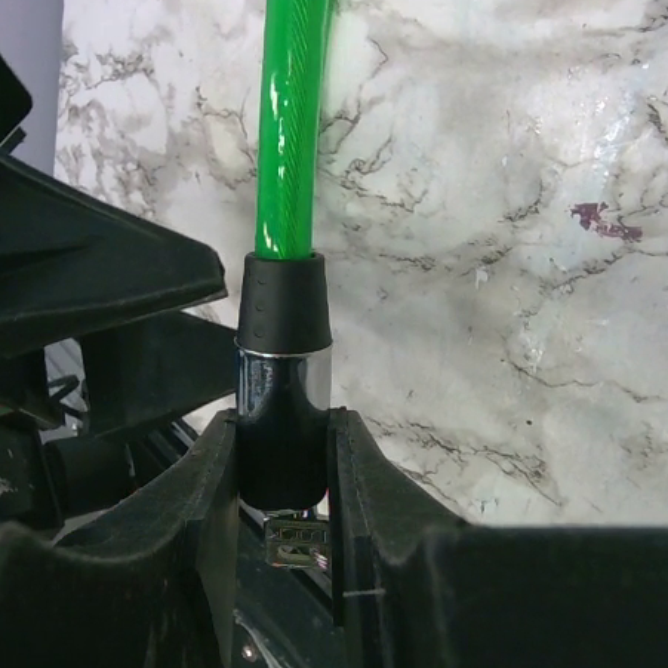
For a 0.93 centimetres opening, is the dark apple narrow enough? Dark apple not found
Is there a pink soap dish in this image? No
